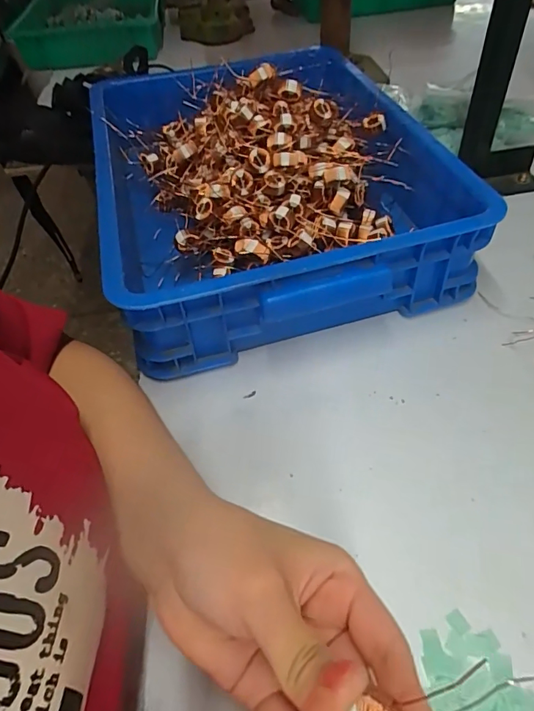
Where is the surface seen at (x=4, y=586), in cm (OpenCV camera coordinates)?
(-9.6, 8.4, 17.7)

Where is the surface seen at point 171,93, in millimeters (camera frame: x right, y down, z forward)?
(-119, -329, 555)

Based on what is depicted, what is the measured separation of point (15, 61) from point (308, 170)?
259.7cm

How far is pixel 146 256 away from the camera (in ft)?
1.605

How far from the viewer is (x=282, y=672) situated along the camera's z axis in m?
0.170

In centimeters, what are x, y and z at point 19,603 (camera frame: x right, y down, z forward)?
(-9.1, 9.1, 17.9)

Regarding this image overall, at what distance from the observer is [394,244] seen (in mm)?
350

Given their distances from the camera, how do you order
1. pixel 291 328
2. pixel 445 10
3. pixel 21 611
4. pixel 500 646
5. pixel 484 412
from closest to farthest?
1. pixel 21 611
2. pixel 500 646
3. pixel 484 412
4. pixel 291 328
5. pixel 445 10

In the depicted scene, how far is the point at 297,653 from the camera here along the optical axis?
169mm

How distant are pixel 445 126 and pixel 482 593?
510 mm

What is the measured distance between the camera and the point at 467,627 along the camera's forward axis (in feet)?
0.925

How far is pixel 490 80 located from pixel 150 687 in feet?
1.859

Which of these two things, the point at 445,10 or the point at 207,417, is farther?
the point at 445,10

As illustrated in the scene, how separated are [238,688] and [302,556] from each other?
0.056 metres

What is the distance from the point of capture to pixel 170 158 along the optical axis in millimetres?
488

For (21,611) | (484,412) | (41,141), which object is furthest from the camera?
(41,141)

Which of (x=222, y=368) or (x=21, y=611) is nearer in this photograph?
(x=21, y=611)

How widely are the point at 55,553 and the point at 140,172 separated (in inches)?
19.34

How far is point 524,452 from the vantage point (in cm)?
34.4

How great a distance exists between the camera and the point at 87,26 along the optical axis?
0.966 metres

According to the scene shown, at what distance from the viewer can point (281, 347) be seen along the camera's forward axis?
0.418 m

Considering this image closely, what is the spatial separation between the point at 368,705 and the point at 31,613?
0.123m

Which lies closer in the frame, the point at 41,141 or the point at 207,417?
the point at 207,417
